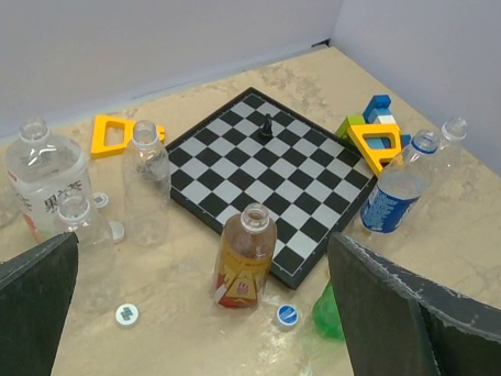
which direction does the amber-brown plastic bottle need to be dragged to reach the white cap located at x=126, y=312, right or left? Left
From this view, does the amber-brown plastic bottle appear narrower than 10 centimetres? Yes
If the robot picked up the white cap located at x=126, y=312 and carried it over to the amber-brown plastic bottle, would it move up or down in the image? Up
